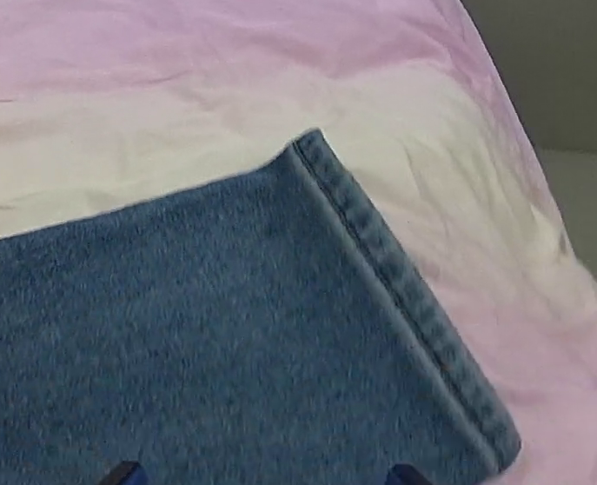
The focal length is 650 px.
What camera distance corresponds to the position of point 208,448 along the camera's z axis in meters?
0.219

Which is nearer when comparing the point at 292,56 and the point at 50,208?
the point at 50,208

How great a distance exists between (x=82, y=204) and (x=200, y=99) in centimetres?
11.8

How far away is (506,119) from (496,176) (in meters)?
0.125

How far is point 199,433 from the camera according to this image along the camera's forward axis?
0.223 meters

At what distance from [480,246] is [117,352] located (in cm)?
18.8

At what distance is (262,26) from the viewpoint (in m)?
0.447

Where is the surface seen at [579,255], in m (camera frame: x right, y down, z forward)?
(0.297, 0.007, 0.647)

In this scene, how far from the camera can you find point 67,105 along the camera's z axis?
37.9cm

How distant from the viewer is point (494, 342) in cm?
27.9

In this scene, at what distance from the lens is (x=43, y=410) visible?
0.729 feet

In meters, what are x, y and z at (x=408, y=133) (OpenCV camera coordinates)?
(0.065, -0.065, 0.379)

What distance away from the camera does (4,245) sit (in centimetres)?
27.8

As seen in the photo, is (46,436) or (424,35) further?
(424,35)

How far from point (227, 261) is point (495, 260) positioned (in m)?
0.141

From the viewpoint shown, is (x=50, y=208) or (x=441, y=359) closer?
(x=441, y=359)

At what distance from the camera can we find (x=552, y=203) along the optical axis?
0.501 m
